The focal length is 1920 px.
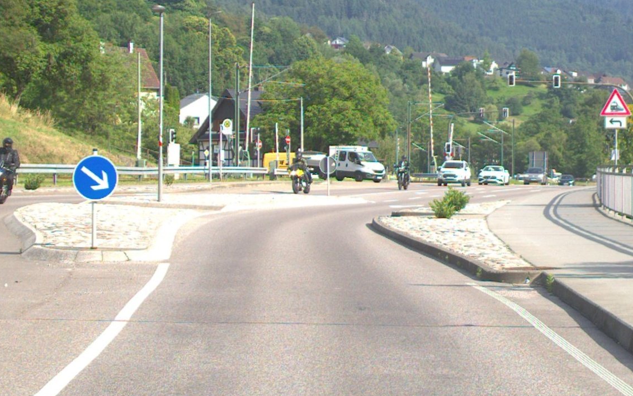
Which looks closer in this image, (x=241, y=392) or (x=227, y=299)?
(x=241, y=392)

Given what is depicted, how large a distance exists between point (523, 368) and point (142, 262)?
11330mm

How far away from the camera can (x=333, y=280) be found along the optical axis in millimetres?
22443

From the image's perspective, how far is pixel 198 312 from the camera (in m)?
17.6

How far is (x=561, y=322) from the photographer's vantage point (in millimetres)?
17253

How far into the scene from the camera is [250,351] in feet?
47.6

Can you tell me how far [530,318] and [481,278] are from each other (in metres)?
5.87

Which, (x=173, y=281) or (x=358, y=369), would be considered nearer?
(x=358, y=369)

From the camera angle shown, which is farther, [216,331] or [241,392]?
[216,331]

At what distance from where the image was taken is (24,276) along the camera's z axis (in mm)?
21709

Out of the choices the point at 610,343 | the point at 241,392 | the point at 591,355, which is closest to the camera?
the point at 241,392

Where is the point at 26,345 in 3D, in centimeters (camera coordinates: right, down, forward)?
(-220, 110, 1456)

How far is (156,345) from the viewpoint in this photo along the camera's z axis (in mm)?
14868

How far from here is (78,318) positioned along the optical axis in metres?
16.8

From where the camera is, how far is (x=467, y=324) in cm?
1719

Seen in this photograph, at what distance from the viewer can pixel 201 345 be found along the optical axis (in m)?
15.0

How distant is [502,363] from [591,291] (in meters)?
5.53

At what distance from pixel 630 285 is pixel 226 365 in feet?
24.5

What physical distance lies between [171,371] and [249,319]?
4.04m

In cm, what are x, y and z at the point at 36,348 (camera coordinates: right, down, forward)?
(-210, 111, 1441)

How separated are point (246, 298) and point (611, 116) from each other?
110ft

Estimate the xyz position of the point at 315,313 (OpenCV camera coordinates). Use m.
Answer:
(-0.01, 1.06, 17.73)

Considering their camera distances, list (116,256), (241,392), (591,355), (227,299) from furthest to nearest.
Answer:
(116,256) > (227,299) > (591,355) > (241,392)
